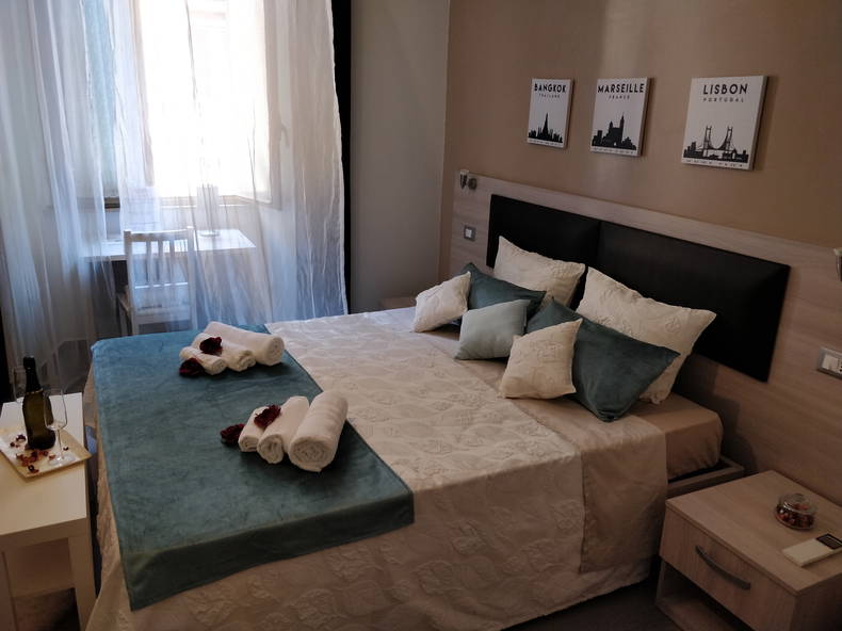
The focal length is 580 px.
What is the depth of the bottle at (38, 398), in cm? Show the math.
Edge pixels: (29, 356), (42, 450)
Actual span ≈ 32.3 cm
Span in the image = √((42 - 29)² + (450 - 356)²) = 95 px
Distance = focal length · actual span / span in the image = 580 · 32.3 / 95 = 197.2 cm
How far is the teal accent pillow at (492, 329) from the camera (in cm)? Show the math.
Edge pixels: (459, 330), (524, 330)
Actual span ≈ 28.2 cm
Span in the image = 524 - 459 = 65 px
Distance = focal length · actual span / span in the image = 580 · 28.2 / 65 = 251.6 cm
